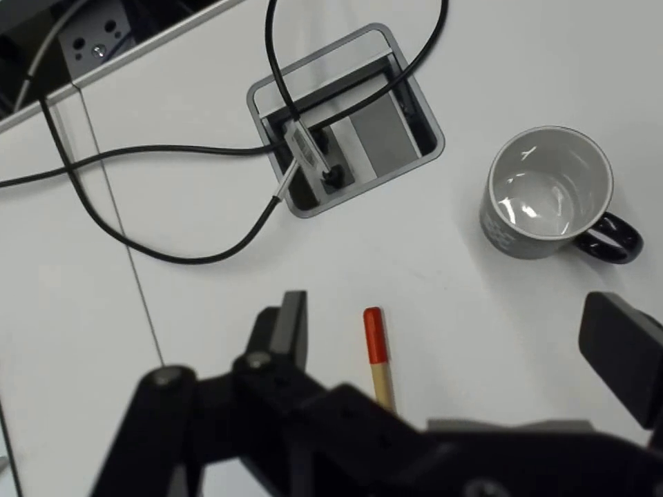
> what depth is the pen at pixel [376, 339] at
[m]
0.442
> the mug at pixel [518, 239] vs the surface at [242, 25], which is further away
surface at [242, 25]
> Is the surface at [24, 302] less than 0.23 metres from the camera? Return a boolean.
false
